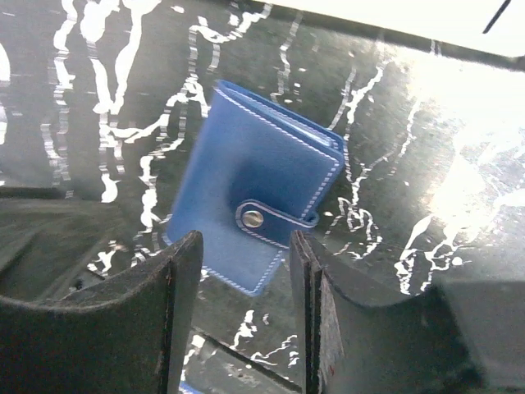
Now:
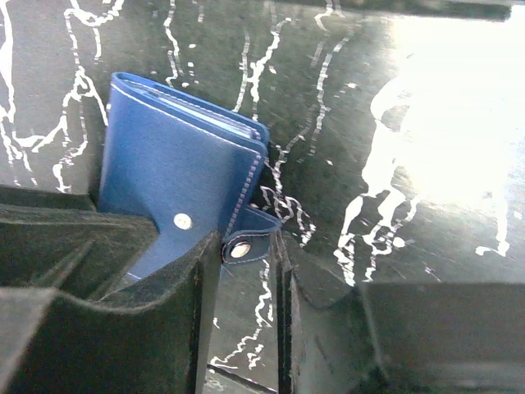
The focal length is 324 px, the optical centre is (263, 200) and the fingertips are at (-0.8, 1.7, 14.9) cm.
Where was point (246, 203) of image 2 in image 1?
[316, 206]
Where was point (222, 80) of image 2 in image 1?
[323, 102]
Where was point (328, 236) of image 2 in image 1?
[392, 249]
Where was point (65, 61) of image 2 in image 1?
[179, 68]
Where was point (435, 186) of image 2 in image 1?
[500, 214]
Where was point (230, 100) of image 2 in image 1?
[326, 119]
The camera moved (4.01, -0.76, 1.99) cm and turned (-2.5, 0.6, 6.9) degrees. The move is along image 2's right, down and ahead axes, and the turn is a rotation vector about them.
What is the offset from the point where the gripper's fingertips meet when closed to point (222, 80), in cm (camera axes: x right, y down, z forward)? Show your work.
Match in image 1: (323, 102)
Lens distortion: small
With the camera's turn undone = (323, 102) rotated by (2.5, -0.6, -6.9) degrees = (307, 80)
Shift in x = 307 − 222 = 85 px
Pixels from centre = 307 − 263 = 44 px
Depth = (focal length × move right − pixels from centre × move ahead) / shift = (324 × 4.01 − 44 × 1.99) / 85 = (1299.24 − 87.56) / 85 = 1211.68 / 85 = 14.3 cm
Right of the camera = (x − centre x) × depth / focal length = (222 − 263) × 14.3 / 324 = -1.8 cm
Down from the camera = (y − centre y) × depth / focal length = (80 − 200) × 14.3 / 324 = -5.3 cm
From the fingertips = (right, down, depth) − fingertips = (-1.8, -5.3, 14.3) − (-0.8, 1.7, 14.9) = (-1.0, -7.0, -0.6) cm
Would closing now pinch that exact spot? no
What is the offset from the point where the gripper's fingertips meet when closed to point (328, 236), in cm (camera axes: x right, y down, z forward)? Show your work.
Match in image 1: (392, 249)
Lens distortion: small
With the camera's turn undone = (392, 249) rotated by (2.5, -0.6, -6.9) degrees = (392, 219)
Shift in x = 392 − 328 = 64 px
Pixels from centre = 392 − 263 = 129 px
Depth = (focal length × move right − pixels from centre × move ahead) / shift = (324 × 4.01 − 129 × 1.99) / 64 = (1299.24 − 256.71) / 64 = 1042.53 / 64 = 16.3 cm
Right of the camera = (x − centre x) × depth / focal length = (328 − 263) × 16.3 / 324 = 3.3 cm
Down from the camera = (y − centre y) × depth / focal length = (236 − 200) × 16.3 / 324 = 1.8 cm
From the fingertips = (right, down, depth) − fingertips = (3.3, 1.8, 16.3) − (-0.8, 1.7, 14.9) = (4.1, 0.1, 1.4) cm
Would closing now pinch that exact spot? maybe
